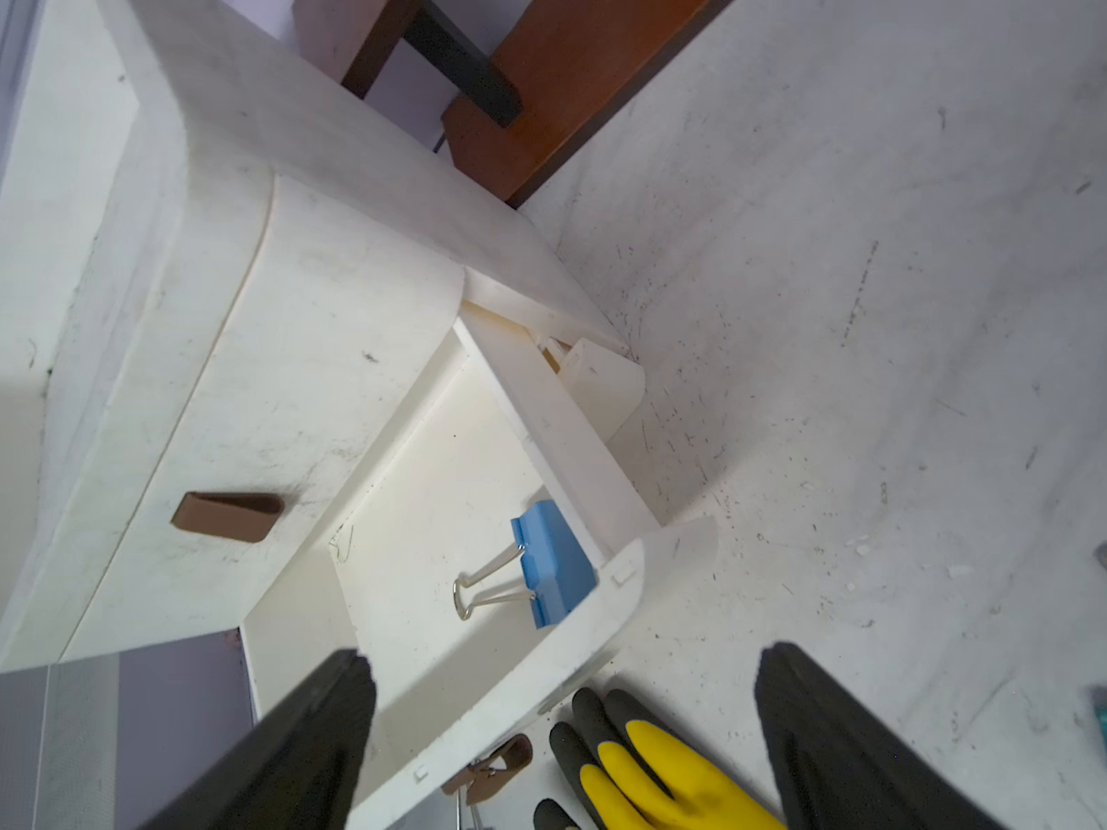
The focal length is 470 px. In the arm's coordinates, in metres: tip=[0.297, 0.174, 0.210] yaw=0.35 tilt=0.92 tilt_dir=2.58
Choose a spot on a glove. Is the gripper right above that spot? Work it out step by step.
Glove: pixel (643, 782)
Going straight down, the gripper lands at: (794, 575)
Offset right in the image ≈ -0.080 m
Offset up in the image ≈ -0.105 m
Image right, in the arm's axes = (cos(yaw), sin(yaw)) = (cos(0.35), sin(0.35)) = (0.939, 0.343)
Image up, in the arm's axes = (-sin(yaw), cos(yaw)) = (-0.343, 0.939)
Move = offset right * image right + offset up * image up = -0.080 * (0.939, 0.343) + (-0.105) * (-0.343, 0.939) = (-0.039, -0.126) m
Goal = tip + move = (0.297, 0.174) + (-0.039, -0.126) = (0.258, 0.048) m
Length of the move = sqrt((-0.039)^2 + (-0.126)^2) = 0.132 m
Lined up (within 0.02 m)? 0.132 >= 0.02, so no
